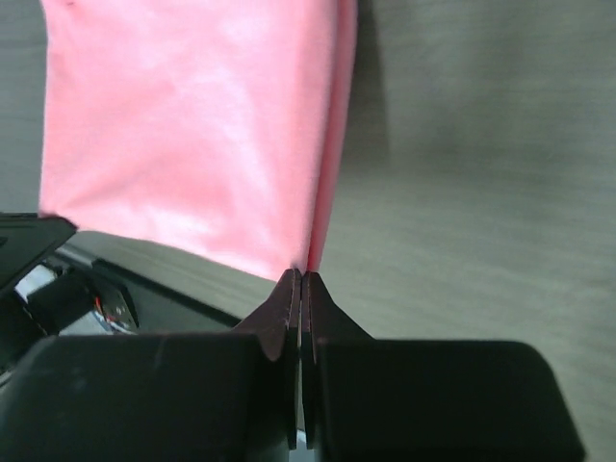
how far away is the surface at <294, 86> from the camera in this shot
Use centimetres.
16.5 cm
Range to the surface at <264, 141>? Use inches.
7.2 in
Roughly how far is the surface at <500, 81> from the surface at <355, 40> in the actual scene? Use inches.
2.4 in
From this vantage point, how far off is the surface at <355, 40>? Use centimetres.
15.8 cm
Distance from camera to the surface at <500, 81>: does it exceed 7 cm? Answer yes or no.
yes
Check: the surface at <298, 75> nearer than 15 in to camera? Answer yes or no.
yes
